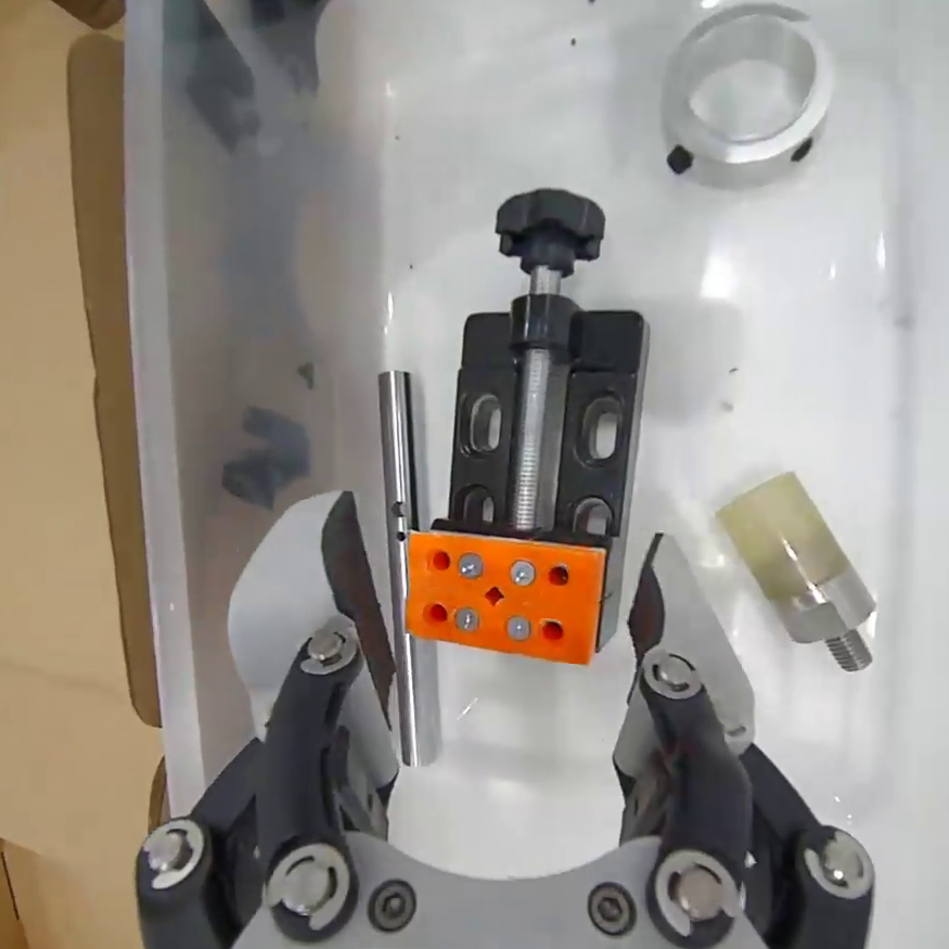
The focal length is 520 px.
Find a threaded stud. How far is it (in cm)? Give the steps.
Location: (800, 568)
Edges: (750, 488), (862, 667)
Size in pixels = sqrt((862 - 750)^2 + (667 - 488)^2) = 211 px
Physical size: about 6.2 cm
Distance = focal length * physical size / size in pixels = 520 * 6.2 / 211 = 15.3 cm
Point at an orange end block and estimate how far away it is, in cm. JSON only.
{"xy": [495, 597], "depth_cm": 14.8}
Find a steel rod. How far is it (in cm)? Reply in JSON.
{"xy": [399, 447], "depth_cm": 19.3}
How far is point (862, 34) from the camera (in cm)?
14.4
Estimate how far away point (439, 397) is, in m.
0.196
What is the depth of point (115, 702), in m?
0.201
